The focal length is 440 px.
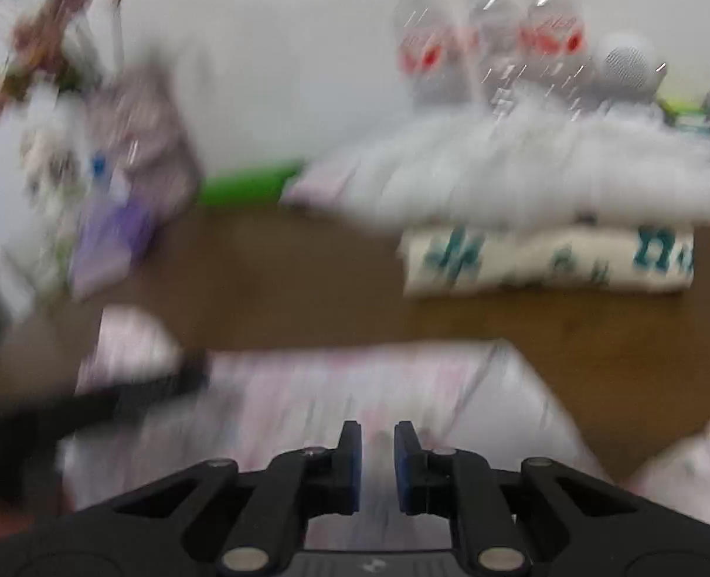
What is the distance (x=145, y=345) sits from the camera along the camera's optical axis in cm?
27.8

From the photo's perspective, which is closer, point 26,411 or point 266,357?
point 26,411

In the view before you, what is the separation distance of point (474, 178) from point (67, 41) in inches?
23.39

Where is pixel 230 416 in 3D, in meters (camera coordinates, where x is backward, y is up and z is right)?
(-0.210, -0.064, -0.065)

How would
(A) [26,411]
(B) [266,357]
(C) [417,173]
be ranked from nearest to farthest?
(A) [26,411] → (C) [417,173] → (B) [266,357]

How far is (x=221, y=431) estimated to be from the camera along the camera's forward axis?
0.665 feet

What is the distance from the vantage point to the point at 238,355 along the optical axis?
267mm

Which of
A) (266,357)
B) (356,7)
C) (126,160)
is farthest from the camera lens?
(126,160)

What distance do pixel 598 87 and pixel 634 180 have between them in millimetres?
284

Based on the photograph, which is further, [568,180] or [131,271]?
[131,271]

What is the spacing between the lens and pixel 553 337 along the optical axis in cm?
20.3

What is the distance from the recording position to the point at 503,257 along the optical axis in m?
0.23

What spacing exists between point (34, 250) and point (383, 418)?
23.33 inches

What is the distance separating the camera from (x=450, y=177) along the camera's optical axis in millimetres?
211

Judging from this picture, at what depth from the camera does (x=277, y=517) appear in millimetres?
64

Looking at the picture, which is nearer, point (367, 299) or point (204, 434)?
point (204, 434)

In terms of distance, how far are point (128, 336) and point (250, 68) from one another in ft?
1.41

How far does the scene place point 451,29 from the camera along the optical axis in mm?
410

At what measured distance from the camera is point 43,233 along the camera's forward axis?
1.705ft

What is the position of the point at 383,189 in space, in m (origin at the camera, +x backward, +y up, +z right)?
(-0.229, 0.053, 0.015)

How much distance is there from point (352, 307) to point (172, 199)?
477 millimetres

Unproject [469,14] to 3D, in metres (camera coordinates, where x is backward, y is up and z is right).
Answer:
(-0.394, 0.300, 0.118)

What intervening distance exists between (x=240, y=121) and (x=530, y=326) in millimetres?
539
